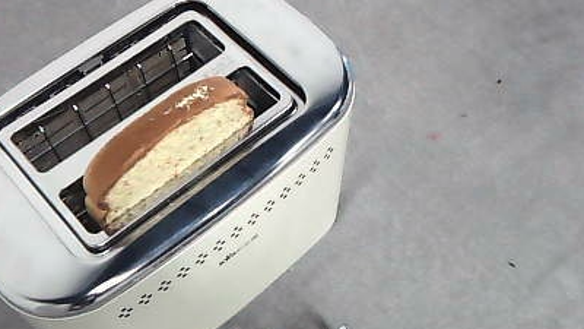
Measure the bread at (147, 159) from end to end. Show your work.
Real size ≈ 10.2 cm
Edge pixels: (87, 206), (240, 89)
Apparent size = sqrt((240 - 87)^2 + (206 - 89)^2) = 193 px
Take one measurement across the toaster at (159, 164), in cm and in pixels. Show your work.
Real size ≈ 21.5 cm
Edge pixels: (73, 49), (256, 293)
Apparent size = sqrt((256 - 73)^2 + (293 - 49)^2) = 305 px
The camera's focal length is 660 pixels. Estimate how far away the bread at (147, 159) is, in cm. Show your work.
Distance = focal length * real size / apparent size = 660 * 10.2 / 193 = 34.9 cm
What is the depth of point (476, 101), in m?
0.617
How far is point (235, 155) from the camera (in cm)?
38.8
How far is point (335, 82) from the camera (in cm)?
40.7
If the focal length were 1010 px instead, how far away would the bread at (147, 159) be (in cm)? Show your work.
Distance = focal length * real size / apparent size = 1010 * 10.2 / 193 = 53.4 cm
